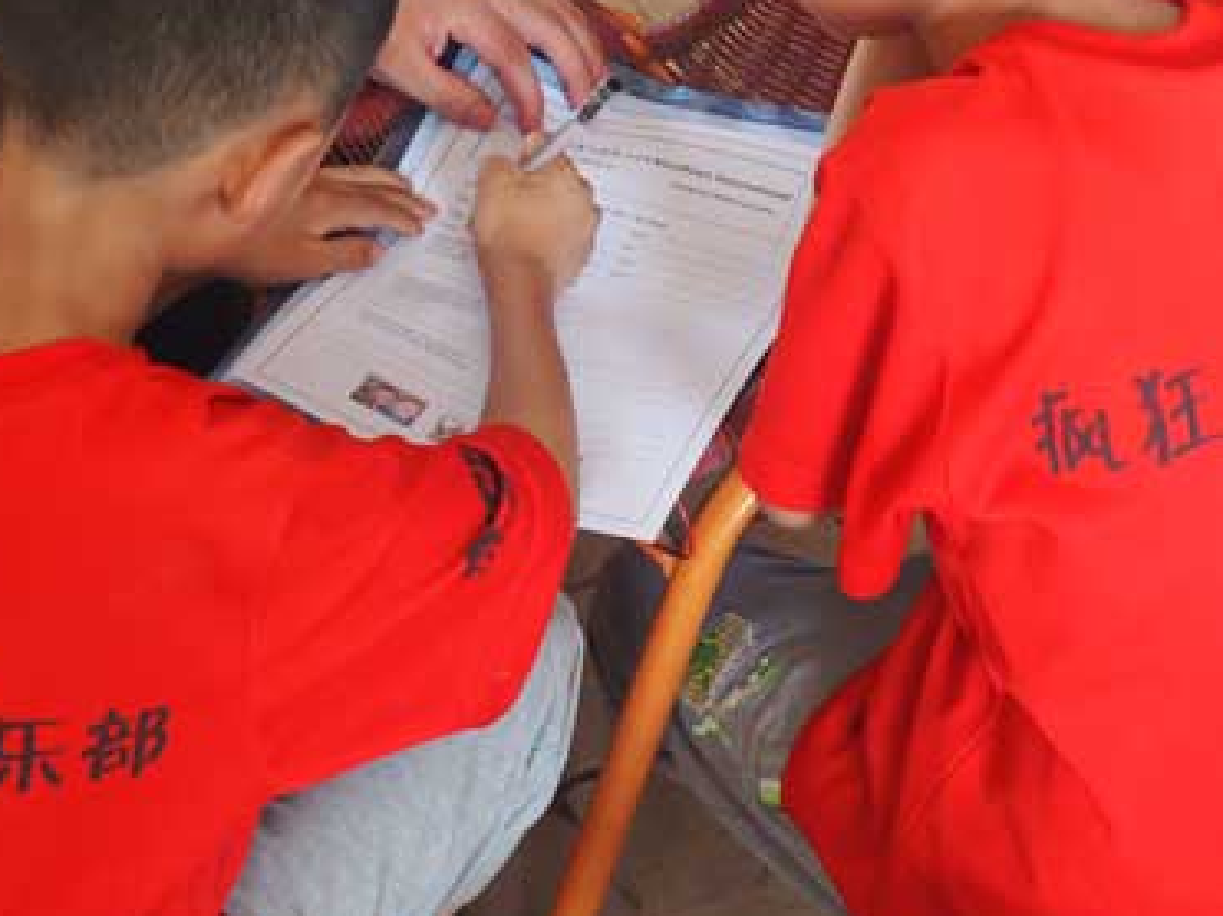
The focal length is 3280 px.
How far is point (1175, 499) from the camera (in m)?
1.252
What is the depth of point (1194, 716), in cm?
129.9
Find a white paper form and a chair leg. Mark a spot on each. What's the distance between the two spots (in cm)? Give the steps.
White paper form: pixel (618, 311), depth ~ 141.9 cm
Chair leg: pixel (631, 749), depth ~ 142.8 cm
Gap in the image plane ~ 19.2 cm
Depth gap = 142.8 - 141.9 = 0.9 cm
Total distance = sqrt(gap in the image plane**2 + depth gap**2) = sqrt(19.2**2 + 0.9**2) = 19.2 cm
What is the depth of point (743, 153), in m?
1.495
